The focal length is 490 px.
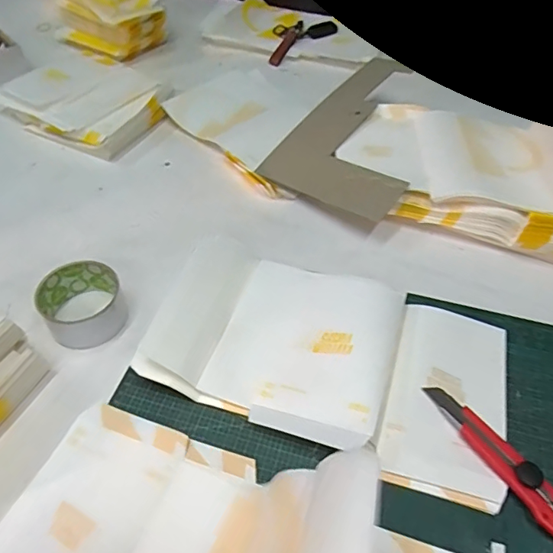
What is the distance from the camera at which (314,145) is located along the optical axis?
0.69 metres

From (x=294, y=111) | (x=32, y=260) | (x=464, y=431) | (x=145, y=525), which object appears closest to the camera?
(x=145, y=525)

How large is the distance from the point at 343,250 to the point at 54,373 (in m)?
0.36

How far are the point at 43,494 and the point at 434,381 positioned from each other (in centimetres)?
36.2

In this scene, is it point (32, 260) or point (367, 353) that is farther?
point (32, 260)

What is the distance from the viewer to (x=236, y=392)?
45.7cm

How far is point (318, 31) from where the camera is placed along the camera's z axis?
1.01 metres

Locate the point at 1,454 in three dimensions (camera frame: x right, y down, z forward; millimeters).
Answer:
(-243, 157, 429)

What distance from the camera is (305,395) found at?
448 millimetres

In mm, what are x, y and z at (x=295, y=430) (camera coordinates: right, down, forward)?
(17, 137, 431)

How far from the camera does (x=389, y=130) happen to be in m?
0.69

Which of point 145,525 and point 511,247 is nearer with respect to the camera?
point 145,525

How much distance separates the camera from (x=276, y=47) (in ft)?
3.23

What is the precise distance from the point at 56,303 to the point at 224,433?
9.40 inches

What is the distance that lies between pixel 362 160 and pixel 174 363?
0.38 meters

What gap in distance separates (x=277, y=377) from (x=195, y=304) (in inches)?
4.42

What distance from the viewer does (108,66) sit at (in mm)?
861

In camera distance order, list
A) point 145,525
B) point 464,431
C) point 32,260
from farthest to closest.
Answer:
point 32,260 → point 464,431 → point 145,525

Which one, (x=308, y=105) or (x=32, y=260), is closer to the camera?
(x=32, y=260)

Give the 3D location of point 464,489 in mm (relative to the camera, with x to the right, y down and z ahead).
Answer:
(160, 182, 414)

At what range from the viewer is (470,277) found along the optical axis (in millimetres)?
598

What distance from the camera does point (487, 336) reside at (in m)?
0.51

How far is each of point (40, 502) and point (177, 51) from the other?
0.84 m
